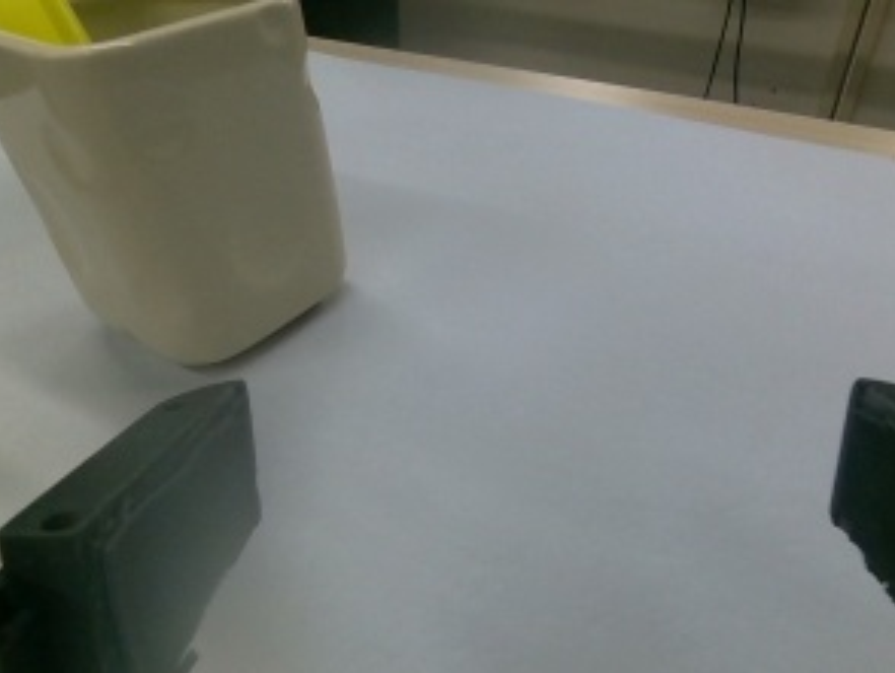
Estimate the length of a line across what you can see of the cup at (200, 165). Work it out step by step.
Actual span ≈ 9.2 cm
Endpoints: (32, 198), (325, 141)
Span in pixels = √((325 − 32)² + (198 − 141)²) = 298 px
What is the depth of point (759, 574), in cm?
16.2
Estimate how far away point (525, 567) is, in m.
0.17
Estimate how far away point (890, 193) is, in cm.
31.5
